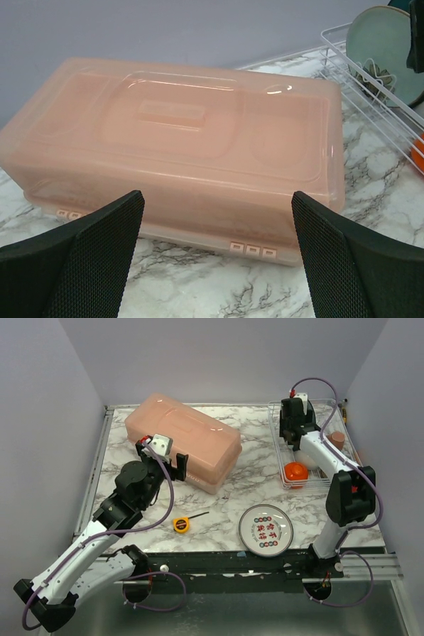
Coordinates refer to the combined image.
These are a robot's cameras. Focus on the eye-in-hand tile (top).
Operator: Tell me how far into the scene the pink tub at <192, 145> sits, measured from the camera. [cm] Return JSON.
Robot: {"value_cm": 30.9}
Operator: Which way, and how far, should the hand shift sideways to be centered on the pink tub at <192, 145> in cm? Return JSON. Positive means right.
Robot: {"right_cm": -3.4}
